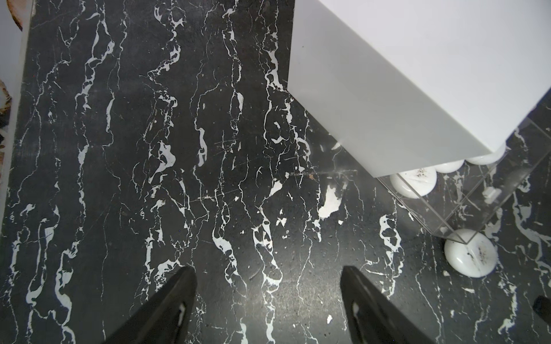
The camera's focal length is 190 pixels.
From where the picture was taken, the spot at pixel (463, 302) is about 235 millimeters away.
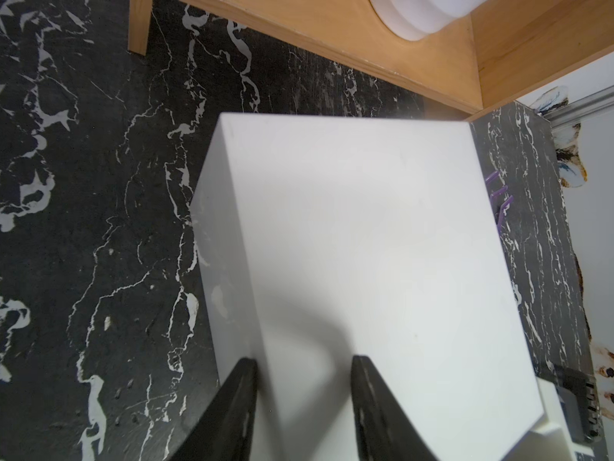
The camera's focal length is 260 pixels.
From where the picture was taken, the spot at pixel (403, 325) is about 115 millimeters away.
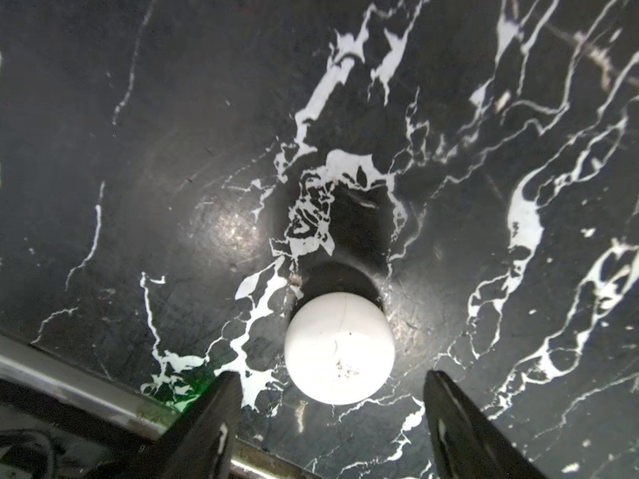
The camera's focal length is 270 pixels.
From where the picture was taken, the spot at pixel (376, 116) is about 102 millimeters away.
